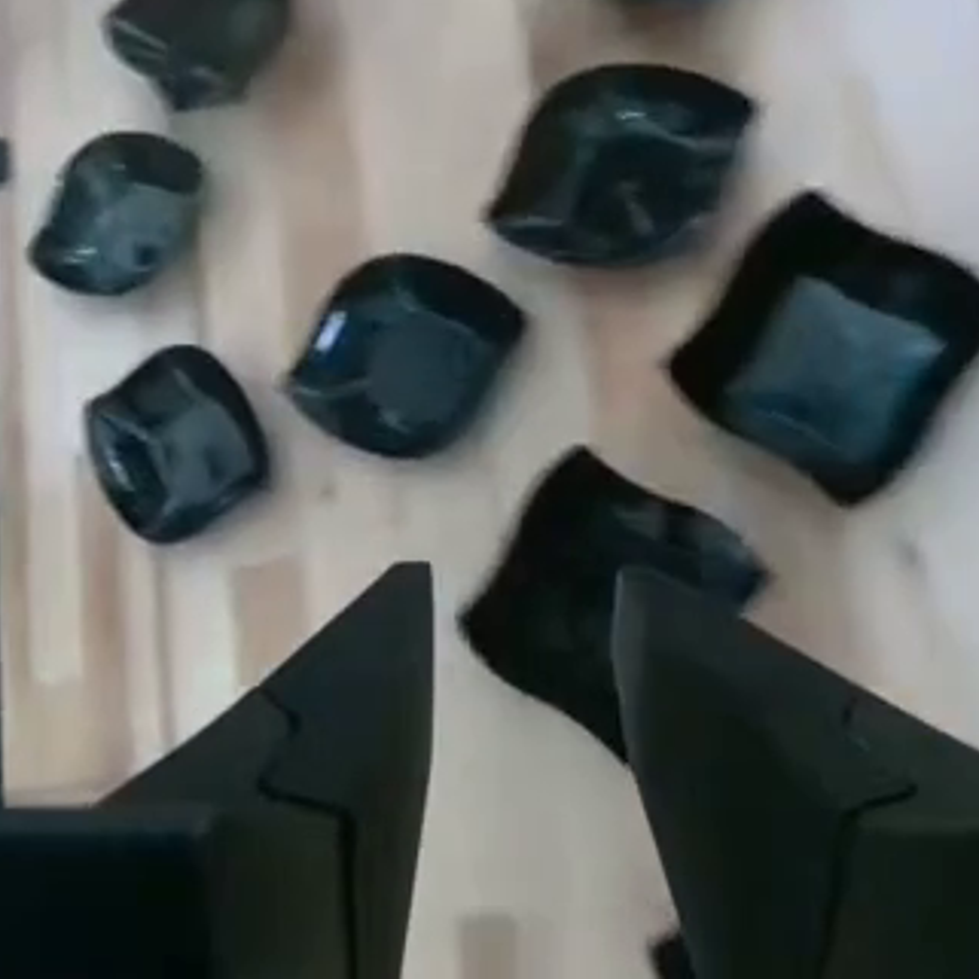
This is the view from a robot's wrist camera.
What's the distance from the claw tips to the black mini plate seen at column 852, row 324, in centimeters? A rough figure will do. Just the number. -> 28
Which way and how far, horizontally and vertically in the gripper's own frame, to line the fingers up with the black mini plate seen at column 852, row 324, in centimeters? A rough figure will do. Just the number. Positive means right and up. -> 14, -3
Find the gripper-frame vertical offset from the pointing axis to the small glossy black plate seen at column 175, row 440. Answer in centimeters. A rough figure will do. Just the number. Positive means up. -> -10
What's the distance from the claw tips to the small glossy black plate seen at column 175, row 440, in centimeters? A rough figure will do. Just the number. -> 36
